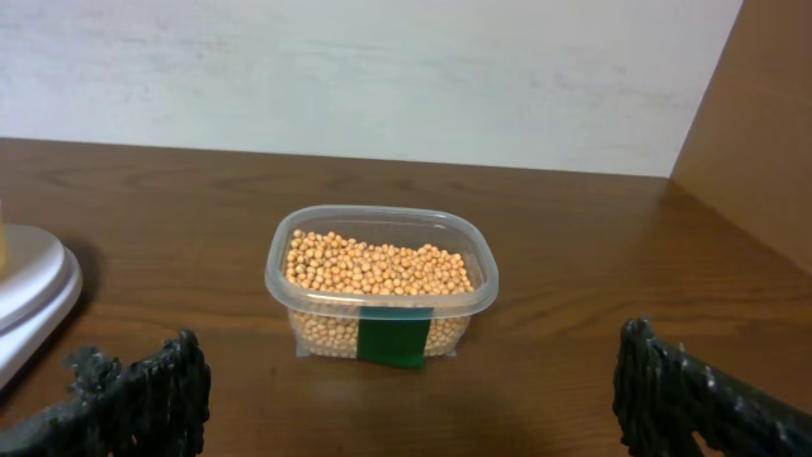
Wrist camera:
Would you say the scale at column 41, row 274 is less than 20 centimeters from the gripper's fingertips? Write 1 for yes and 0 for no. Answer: 0
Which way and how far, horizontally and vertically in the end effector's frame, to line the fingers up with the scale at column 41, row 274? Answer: 25.7 centimeters to the left, 8.0 centimeters down
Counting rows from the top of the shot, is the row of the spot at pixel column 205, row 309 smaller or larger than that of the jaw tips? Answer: smaller
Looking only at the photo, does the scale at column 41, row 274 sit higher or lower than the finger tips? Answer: higher
